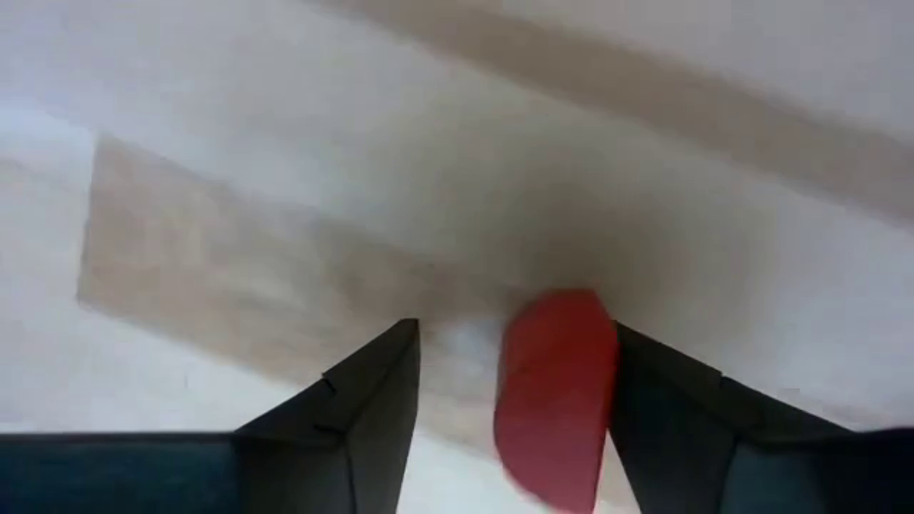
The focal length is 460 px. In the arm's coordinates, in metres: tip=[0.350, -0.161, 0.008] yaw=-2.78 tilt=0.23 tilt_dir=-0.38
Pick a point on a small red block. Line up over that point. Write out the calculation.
Small red block: at (556, 400)
Going straight down, the gripper lands at: (504, 341)
Error right in the image ≈ 0.012 m
Error up in the image ≈ -0.003 m
Image right, in the arm's axes = (cos(yaw), sin(yaw)) = (cos(-2.78), sin(-2.78)) = (-0.935, -0.354)
Image up, in the arm's axes = (-sin(yaw), cos(yaw)) = (0.354, -0.935)
Move = error right × image right + error up × image up = 0.012 × (-0.935, -0.354) + (-0.003) × (0.354, -0.935) = (-0.012, -0.001) m
Goal = tip + move = (0.350, -0.161) + (-0.012, -0.001) = (0.338, -0.162) m
Distance to move = √((-0.012)² + (-0.001)²) = 0.012 m
Lined up to begin with (within 0.02 m)? 0.012 < 0.02, so yes
